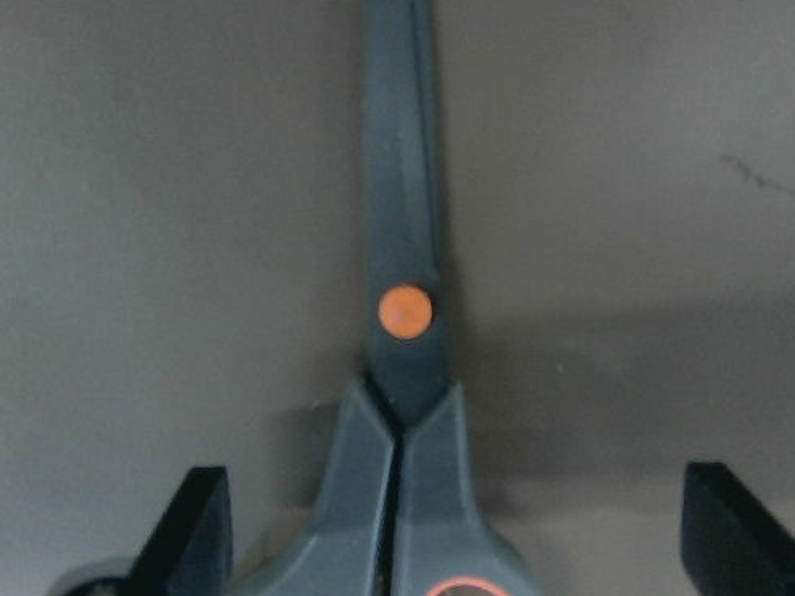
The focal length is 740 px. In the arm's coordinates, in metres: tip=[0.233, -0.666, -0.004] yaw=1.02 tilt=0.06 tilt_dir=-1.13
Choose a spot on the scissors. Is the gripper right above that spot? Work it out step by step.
Scissors: at (397, 529)
Spot straight below the gripper: (451, 539)
Error right in the picture ≈ -0.011 m
Error up in the picture ≈ 0.011 m
Picture right, in the arm's axes = (cos(yaw), sin(yaw)) = (cos(1.02), sin(1.02)) = (0.523, 0.852)
Picture up, in the arm's axes = (-sin(yaw), cos(yaw)) = (-0.852, 0.523)
Move = error right × picture right + error up × picture up = -0.011 × (0.523, 0.852) + 0.011 × (-0.852, 0.523) = (-0.015, -0.004) m
Target = tip + move = (0.233, -0.666) + (-0.015, -0.004) = (0.218, -0.670) m
Length of the move = √((-0.015)² + (-0.004)²) = 0.016 m
Lined up (within 0.02 m)? 0.016 < 0.02, so yes
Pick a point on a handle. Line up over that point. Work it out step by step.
Handle: at (447, 548)
Spot straight below the gripper: (451, 539)
Error right in the picture ≈ -0.002 m
Error up in the picture ≈ 0.007 m
Picture right, in the arm's axes = (cos(yaw), sin(yaw)) = (cos(1.02), sin(1.02)) = (0.523, 0.852)
Picture up, in the arm's axes = (-sin(yaw), cos(yaw)) = (-0.852, 0.523)
Move = error right × picture right + error up × picture up = -0.002 × (0.523, 0.852) + 0.007 × (-0.852, 0.523) = (-0.007, 0.002) m
Target = tip + move = (0.233, -0.666) + (-0.007, 0.002) = (0.226, -0.664) m
Length of the move = √((-0.007)² + 0.002²) = 0.007 m
Lined up already (within 0.02 m)? 0.007 < 0.02, so yes
